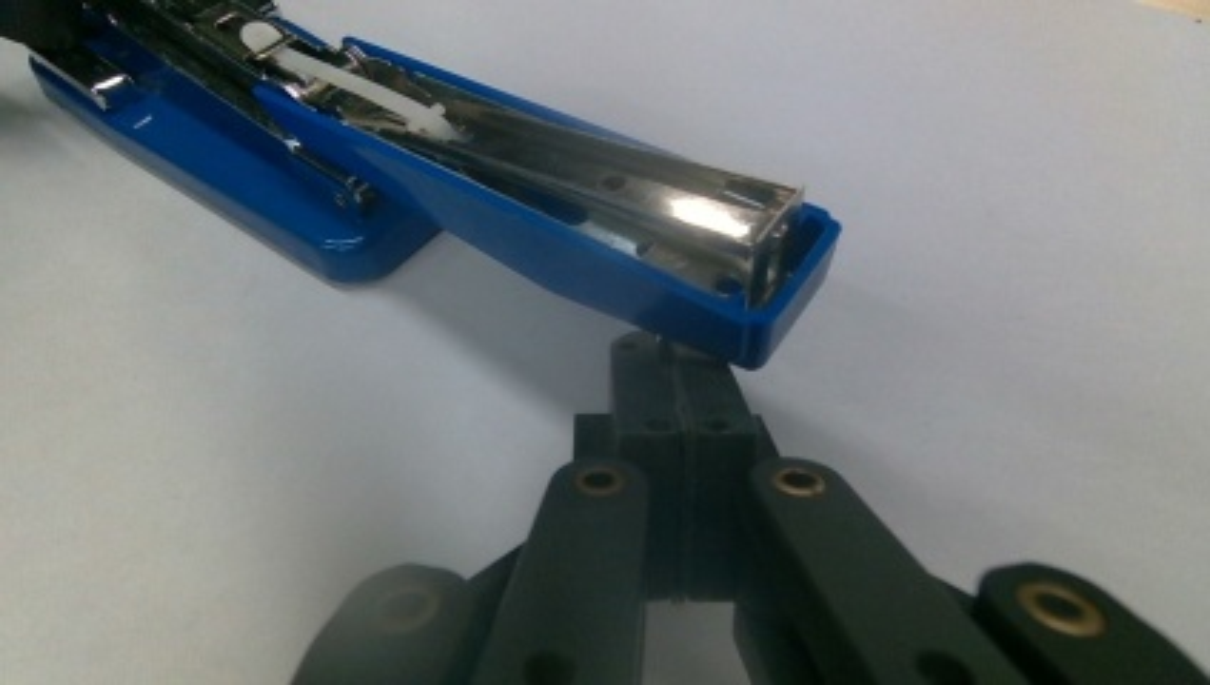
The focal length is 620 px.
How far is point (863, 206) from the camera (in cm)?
15.1
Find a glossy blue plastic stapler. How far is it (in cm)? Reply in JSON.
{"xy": [355, 149], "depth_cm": 11.6}
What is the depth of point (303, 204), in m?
0.134
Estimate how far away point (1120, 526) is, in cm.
10.8
